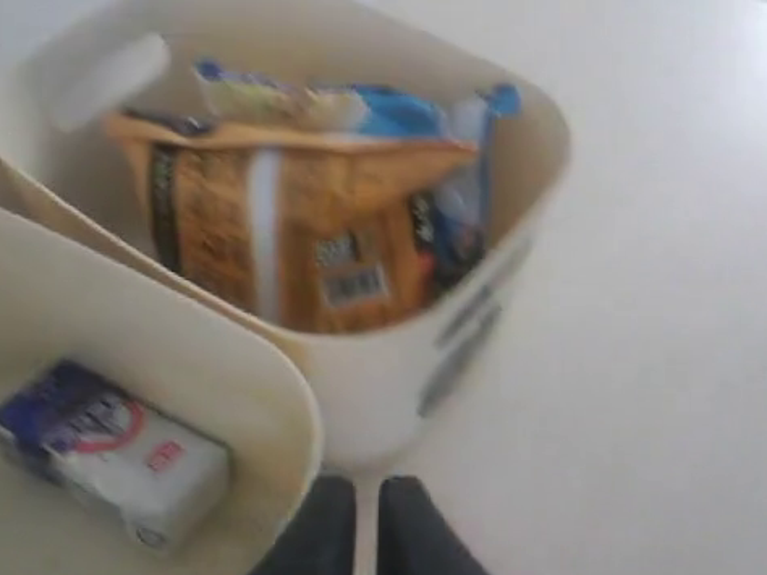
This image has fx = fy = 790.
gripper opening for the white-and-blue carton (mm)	51
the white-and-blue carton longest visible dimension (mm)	109
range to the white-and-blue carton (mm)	365
